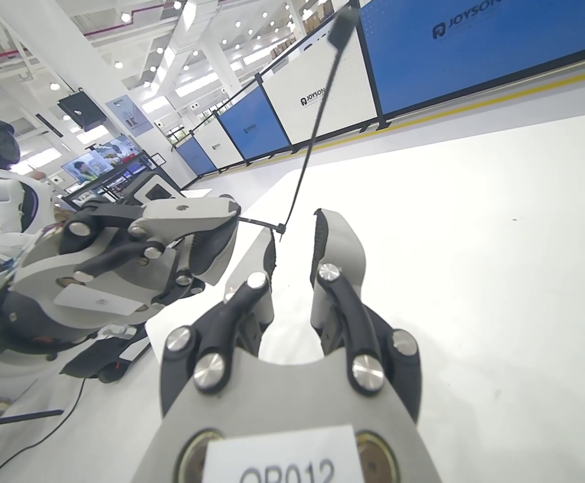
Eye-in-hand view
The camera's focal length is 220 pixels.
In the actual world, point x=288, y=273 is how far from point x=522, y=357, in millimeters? ~253 millimeters
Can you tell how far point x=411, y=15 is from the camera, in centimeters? ~158.1 centimeters
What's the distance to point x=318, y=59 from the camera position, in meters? ~2.145 meters
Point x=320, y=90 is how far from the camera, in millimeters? ~2347 millimeters
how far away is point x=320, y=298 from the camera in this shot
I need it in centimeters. ~8.4 centimeters
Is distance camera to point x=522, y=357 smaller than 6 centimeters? Nope
